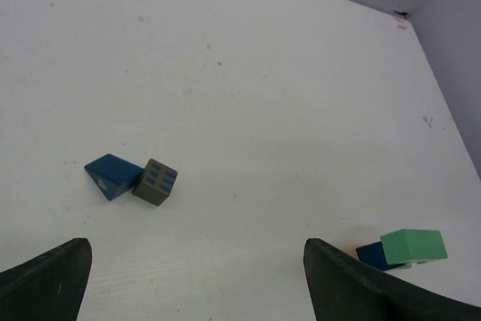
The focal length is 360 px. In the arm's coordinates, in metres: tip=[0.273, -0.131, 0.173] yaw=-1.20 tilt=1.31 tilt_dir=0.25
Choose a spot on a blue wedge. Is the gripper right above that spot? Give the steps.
Blue wedge: at (112, 175)
Going straight down, the gripper lands at: (110, 318)
Offset right in the picture ~ -0.019 m
Offset up in the picture ~ 0.114 m
Picture right, in the arm's axes = (cos(yaw), sin(yaw)) = (cos(-1.20), sin(-1.20)) = (0.362, -0.932)
Picture up, in the arm's axes = (-sin(yaw), cos(yaw)) = (0.932, 0.362)
Move = offset right * picture right + offset up * picture up = -0.019 * (0.362, -0.932) + 0.114 * (0.932, 0.362) = (0.099, 0.059) m
Target = tip + move = (0.273, -0.131) + (0.099, 0.059) = (0.372, -0.072) m
Length of the move = sqrt(0.099**2 + 0.059**2) = 0.115 m
Lined up (within 0.02 m)? 0.115 >= 0.02, so no
